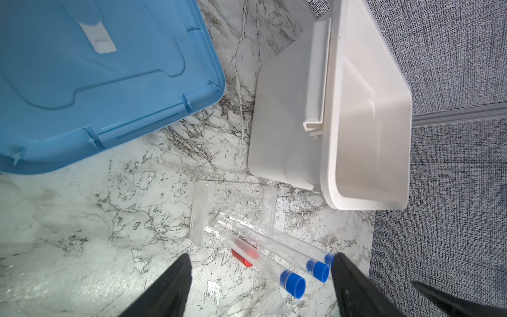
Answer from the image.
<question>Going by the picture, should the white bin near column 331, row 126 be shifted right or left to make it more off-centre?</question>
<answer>right</answer>
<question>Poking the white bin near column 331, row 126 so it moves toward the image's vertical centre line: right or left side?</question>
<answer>right</answer>
